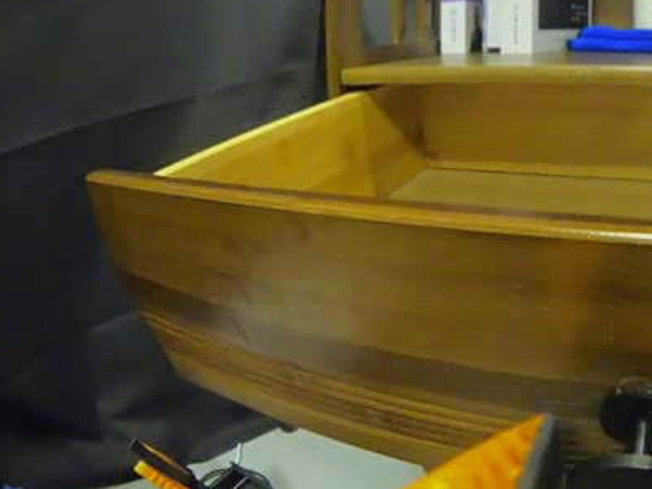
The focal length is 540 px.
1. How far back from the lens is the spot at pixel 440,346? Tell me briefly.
It's roughly 18.3 cm from the lens.
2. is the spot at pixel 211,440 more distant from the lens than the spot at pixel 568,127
yes
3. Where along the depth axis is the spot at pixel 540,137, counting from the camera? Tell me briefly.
Estimated at 42.9 cm.
